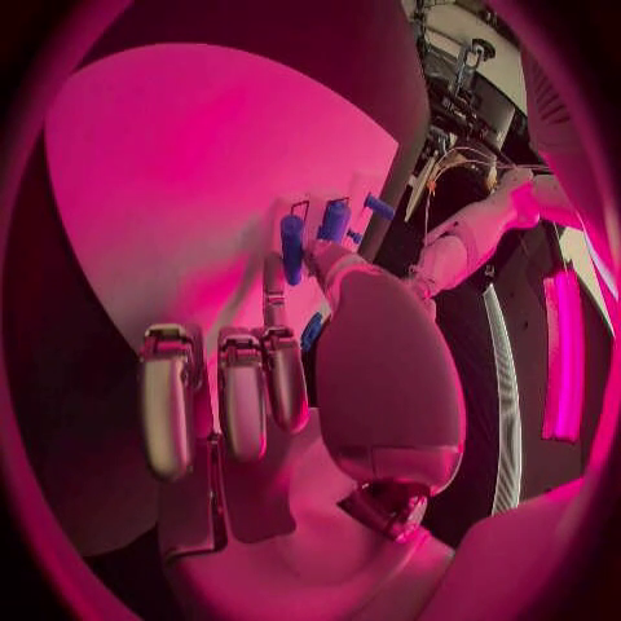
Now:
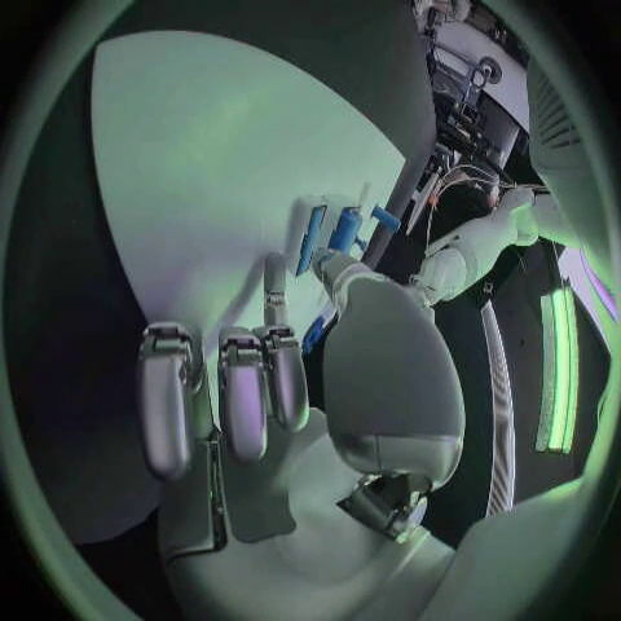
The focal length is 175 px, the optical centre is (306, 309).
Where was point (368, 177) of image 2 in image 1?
[357, 167]
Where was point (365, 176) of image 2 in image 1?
[354, 165]
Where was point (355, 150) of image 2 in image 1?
[339, 139]
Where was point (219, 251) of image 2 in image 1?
[194, 263]
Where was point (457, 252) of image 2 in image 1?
[456, 239]
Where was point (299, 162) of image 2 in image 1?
[274, 158]
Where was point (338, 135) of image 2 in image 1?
[317, 124]
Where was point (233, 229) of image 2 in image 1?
[207, 239]
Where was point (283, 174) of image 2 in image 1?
[257, 173]
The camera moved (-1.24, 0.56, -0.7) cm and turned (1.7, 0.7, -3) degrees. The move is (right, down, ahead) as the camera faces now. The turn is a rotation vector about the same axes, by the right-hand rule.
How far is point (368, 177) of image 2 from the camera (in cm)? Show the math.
Same point in image 1: (357, 167)
Lens distortion: too large to triangulate
Depth ≈ 18.5 cm
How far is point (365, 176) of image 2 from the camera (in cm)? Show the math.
Same point in image 1: (354, 165)
Lens distortion: too large to triangulate
Depth ≈ 17.8 cm
